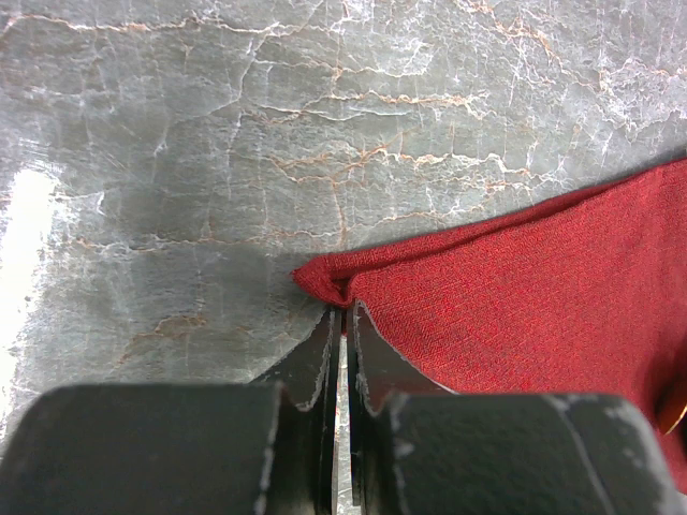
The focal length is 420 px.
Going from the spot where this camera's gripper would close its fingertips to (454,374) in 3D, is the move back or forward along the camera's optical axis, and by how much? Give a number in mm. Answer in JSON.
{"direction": "forward", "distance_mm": 36}

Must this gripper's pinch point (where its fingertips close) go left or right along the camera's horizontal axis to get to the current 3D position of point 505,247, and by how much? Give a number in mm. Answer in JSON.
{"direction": "right", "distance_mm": 70}

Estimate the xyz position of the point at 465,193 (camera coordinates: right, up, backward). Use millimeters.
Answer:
(47, 27, -172)

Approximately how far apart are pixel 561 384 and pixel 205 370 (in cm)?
18.6

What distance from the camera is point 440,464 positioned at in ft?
0.099

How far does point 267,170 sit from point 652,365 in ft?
0.884

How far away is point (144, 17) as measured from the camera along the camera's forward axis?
0.110 m

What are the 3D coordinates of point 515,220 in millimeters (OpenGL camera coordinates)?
(74, 17, -187)

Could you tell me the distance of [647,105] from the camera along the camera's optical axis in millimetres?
218

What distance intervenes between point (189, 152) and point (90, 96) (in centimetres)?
2.7

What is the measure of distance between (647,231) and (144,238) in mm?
251

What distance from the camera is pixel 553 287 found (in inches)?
8.10

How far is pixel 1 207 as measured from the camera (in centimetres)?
10.3

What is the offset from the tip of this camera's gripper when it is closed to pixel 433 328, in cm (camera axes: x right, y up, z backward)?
(3.6, -1.0, -2.5)

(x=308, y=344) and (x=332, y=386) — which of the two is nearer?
(x=332, y=386)

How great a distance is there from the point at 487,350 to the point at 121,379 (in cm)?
14.8

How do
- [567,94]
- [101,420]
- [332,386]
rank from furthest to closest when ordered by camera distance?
[567,94] → [332,386] → [101,420]

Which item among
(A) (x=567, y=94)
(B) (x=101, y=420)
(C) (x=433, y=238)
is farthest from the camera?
(A) (x=567, y=94)

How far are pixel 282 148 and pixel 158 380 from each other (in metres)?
0.082

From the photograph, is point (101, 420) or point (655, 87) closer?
point (101, 420)

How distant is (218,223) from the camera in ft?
0.422

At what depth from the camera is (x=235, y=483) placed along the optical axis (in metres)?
0.030

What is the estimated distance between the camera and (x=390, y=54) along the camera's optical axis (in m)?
0.145

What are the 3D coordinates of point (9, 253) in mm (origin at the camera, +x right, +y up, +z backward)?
(-87, 1, -106)

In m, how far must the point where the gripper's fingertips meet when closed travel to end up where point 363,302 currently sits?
0.008

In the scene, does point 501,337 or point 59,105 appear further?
point 501,337

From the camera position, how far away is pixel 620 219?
217 mm
